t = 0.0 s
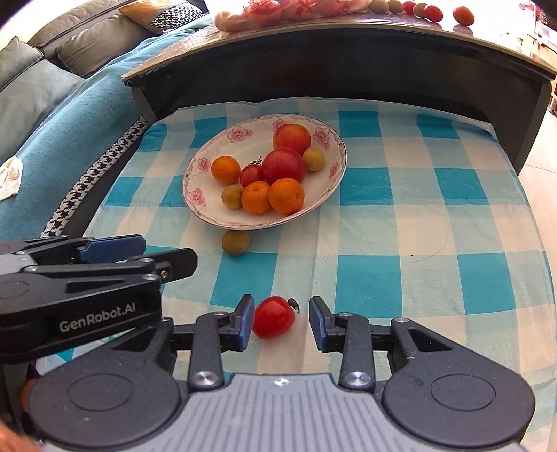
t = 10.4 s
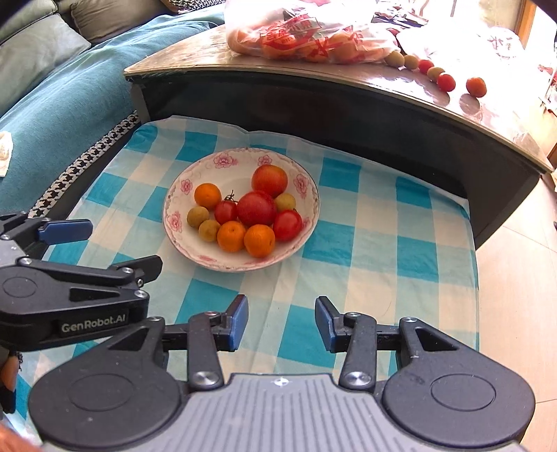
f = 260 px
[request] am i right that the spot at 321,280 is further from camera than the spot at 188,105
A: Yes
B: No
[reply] B
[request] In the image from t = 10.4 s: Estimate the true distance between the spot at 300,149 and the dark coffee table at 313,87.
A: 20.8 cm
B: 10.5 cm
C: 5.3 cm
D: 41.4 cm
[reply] B
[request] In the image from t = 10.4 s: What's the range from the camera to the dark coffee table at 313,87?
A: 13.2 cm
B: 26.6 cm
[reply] B
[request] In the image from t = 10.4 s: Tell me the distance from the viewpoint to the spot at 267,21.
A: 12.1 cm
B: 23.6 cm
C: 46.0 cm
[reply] B
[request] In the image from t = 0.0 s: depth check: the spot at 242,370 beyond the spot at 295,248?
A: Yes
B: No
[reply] B
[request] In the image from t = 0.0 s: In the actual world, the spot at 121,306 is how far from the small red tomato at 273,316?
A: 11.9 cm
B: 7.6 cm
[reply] A
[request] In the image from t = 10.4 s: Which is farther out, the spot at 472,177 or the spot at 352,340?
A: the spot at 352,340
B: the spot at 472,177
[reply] B
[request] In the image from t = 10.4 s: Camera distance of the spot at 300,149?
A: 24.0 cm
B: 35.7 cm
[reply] B
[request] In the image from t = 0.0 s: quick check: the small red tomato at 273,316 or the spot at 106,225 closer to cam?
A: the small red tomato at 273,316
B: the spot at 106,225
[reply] A
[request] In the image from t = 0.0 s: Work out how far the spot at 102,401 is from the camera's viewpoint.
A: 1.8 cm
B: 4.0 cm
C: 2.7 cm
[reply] B
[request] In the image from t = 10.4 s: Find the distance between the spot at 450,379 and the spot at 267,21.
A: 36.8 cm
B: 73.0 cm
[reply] A
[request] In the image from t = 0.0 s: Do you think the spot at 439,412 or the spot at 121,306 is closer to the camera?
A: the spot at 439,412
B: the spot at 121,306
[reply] A
